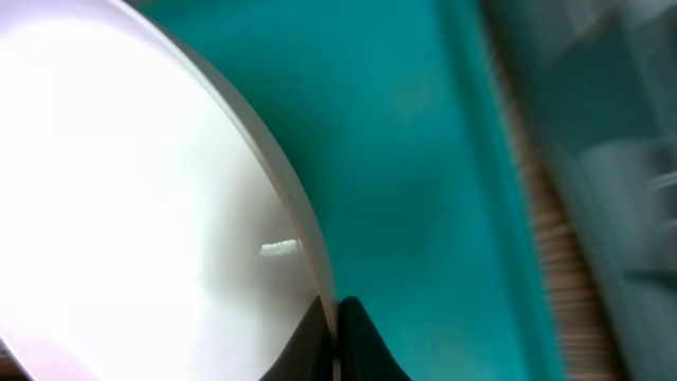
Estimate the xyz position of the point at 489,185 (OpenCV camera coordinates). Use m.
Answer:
(0.078, -0.002, 0.174)

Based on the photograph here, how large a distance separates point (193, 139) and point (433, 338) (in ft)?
0.529

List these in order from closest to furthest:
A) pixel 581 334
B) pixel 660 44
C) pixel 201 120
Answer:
pixel 201 120, pixel 660 44, pixel 581 334

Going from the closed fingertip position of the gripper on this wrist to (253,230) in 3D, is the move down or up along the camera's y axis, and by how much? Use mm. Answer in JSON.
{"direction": "up", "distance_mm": 20}

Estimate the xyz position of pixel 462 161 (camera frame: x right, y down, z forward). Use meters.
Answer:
(0.065, -0.014, 0.176)

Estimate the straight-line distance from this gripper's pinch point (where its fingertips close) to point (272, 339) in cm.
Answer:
4.9

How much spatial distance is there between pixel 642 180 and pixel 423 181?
9.6cm

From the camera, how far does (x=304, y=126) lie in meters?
0.189

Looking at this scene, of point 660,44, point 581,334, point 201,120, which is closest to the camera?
point 201,120

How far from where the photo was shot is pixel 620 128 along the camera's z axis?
15.4 cm

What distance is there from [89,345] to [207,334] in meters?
0.059

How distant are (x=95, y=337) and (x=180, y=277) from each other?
53 millimetres

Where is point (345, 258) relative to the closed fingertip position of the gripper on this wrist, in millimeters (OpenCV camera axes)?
(6, 4, 99)

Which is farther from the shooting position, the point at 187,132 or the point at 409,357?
the point at 409,357

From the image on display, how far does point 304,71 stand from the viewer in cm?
18.4

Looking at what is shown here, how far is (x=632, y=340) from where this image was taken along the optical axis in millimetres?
167

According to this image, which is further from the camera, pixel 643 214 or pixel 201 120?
pixel 643 214

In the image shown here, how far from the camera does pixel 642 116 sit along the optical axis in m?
0.152

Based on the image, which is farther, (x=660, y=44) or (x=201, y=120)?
(x=660, y=44)

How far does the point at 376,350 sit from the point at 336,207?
129 millimetres

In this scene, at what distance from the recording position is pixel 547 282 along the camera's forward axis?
0.174 m

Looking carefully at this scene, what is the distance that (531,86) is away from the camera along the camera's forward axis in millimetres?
158

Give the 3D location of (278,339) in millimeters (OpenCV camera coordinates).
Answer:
(-21, 57, 130)

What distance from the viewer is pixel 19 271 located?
0.148 meters

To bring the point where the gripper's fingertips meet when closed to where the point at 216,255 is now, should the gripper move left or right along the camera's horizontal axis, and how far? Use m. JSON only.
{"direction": "left", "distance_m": 0.046}

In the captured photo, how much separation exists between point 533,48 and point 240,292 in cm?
16.6

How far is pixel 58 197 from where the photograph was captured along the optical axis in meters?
0.138
